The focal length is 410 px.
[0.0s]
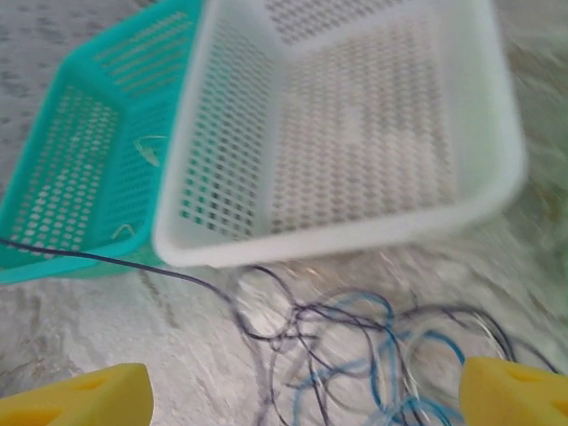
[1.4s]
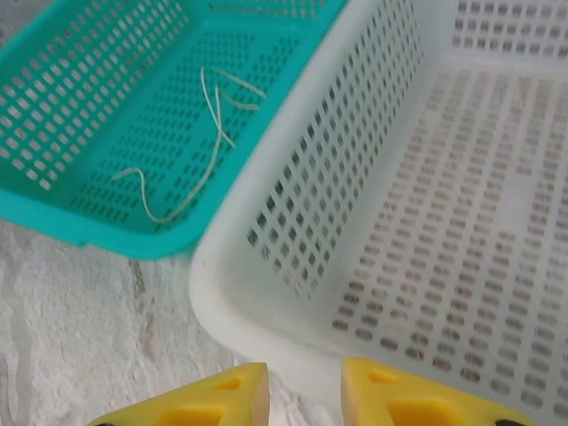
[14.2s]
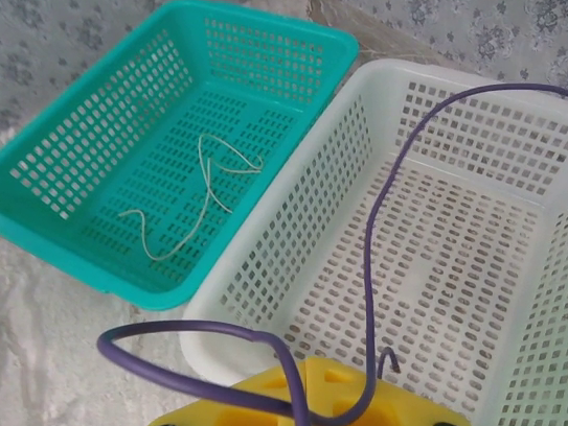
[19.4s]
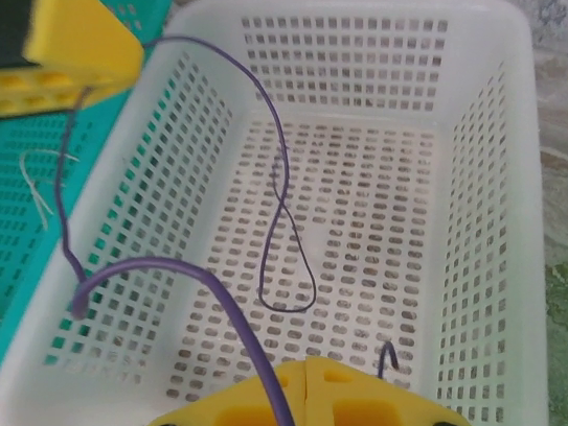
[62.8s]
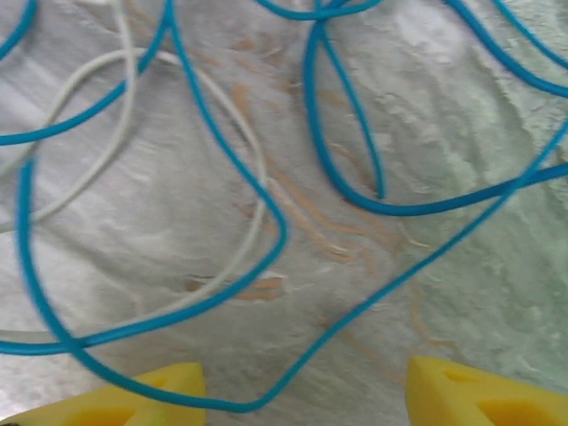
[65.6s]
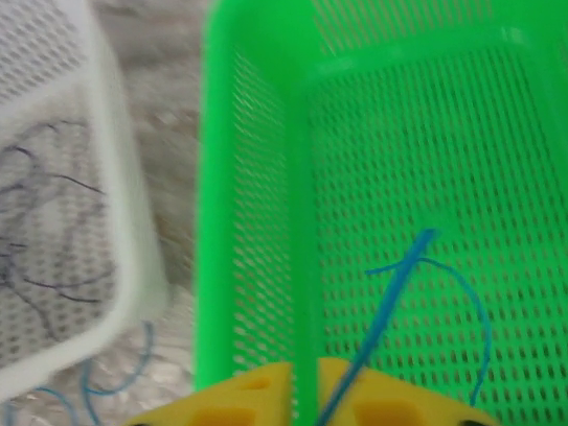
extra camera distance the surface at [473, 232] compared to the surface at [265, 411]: 0.203 m
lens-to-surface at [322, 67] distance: 0.342 m
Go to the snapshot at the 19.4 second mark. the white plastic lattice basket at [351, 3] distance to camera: 0.307 m
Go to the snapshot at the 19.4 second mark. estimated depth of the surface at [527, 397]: 0.166 m
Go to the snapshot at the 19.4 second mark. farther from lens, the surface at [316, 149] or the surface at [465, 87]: the surface at [316, 149]
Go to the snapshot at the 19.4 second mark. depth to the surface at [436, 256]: 0.300 m
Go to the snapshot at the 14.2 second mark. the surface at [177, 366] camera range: 0.374 m
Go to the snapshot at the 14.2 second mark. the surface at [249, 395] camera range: 0.069 m
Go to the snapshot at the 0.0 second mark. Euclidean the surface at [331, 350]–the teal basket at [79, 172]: 0.425 m
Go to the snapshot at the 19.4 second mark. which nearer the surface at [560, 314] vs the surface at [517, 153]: the surface at [517, 153]
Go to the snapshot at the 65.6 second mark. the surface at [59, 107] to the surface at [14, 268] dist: 0.166 m
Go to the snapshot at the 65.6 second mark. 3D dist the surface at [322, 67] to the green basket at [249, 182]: 0.146 m
